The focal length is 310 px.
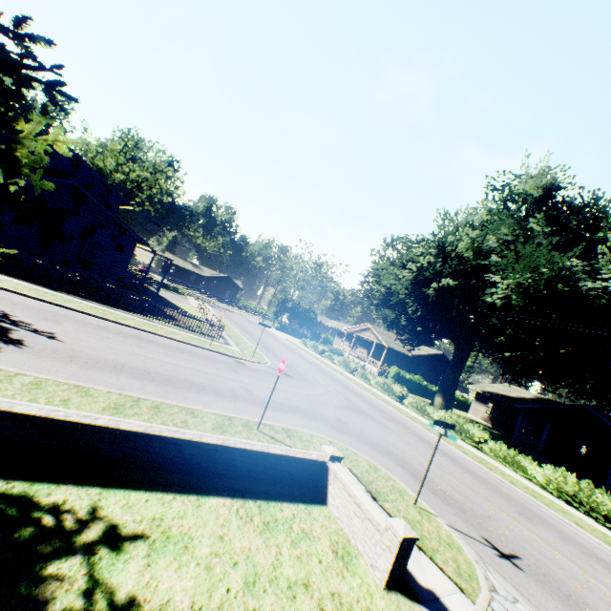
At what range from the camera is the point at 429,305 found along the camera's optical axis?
79.0 feet

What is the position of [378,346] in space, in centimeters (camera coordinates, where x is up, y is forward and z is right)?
(-669, 5034, 1204)

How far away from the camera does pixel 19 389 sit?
21.6 feet

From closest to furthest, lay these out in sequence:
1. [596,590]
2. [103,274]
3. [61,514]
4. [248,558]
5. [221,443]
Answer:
[61,514]
[248,558]
[221,443]
[596,590]
[103,274]

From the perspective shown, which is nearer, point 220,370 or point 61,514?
point 61,514

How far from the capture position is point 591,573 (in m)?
8.98

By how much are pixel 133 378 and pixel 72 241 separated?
57.6ft

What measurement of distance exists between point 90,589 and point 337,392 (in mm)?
17762

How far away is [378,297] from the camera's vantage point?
3278 cm

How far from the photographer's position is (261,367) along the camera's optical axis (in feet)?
62.2

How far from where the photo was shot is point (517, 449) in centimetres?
2784

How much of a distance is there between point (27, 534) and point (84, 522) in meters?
0.63

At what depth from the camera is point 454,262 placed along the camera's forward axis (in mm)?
23688

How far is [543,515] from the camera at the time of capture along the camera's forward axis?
12531 millimetres

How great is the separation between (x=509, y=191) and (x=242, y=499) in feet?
103

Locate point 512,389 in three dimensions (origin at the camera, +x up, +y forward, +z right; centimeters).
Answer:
(-1105, 4041, 2734)

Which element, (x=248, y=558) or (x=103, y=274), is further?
(x=103, y=274)

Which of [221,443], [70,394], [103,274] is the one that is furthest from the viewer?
[103,274]

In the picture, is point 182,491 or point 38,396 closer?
point 182,491

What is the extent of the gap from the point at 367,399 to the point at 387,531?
17426mm

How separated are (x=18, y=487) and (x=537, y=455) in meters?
35.3

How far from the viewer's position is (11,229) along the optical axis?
19406 millimetres

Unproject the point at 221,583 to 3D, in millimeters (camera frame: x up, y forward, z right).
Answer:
(-3847, 4223, -1155)
